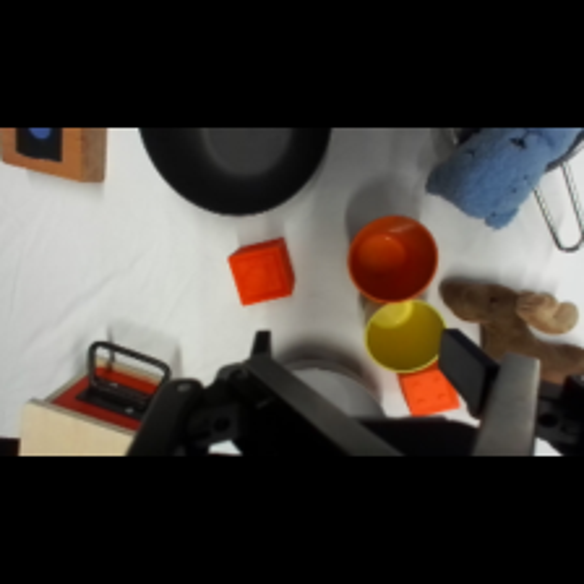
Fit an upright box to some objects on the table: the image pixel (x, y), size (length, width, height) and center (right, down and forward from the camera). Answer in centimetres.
- orange cup: [394, 259], [8.3, 7.4, 7.6], [10.0, -3.8, 33.3] cm

